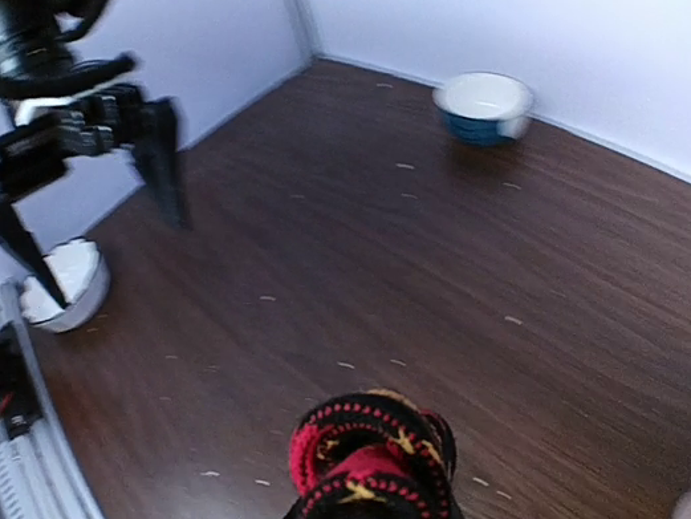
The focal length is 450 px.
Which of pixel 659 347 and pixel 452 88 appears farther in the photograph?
pixel 452 88

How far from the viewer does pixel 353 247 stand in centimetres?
49.8

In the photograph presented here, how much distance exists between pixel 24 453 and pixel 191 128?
591mm

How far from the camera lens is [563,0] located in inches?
16.98

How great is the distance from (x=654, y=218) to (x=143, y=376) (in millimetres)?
594

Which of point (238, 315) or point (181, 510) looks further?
point (238, 315)

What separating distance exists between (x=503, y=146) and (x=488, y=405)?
1.119 feet

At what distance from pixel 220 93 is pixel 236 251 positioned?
0.38 m

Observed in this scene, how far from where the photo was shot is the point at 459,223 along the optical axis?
0.48 metres

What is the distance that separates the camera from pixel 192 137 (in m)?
0.77

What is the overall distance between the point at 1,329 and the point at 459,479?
0.67m

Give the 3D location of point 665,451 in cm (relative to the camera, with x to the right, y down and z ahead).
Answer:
(25.7, 16.1, 27.9)

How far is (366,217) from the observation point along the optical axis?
523 mm

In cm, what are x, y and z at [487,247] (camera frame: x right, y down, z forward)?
(14.8, -1.2, 45.4)

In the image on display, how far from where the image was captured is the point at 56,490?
14.89 inches

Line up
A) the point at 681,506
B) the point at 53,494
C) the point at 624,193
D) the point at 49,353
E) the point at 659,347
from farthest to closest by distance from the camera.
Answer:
the point at 49,353
the point at 624,193
the point at 53,494
the point at 659,347
the point at 681,506

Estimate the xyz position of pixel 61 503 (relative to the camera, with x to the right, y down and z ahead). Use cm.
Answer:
(-30.6, 26.1, 36.8)

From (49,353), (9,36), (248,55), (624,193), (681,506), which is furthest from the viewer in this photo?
(248,55)

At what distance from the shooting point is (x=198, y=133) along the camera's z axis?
772 mm

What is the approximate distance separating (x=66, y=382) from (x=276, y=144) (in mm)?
450

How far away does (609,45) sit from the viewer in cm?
42.4

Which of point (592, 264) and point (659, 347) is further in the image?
point (592, 264)

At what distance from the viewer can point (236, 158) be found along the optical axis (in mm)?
667
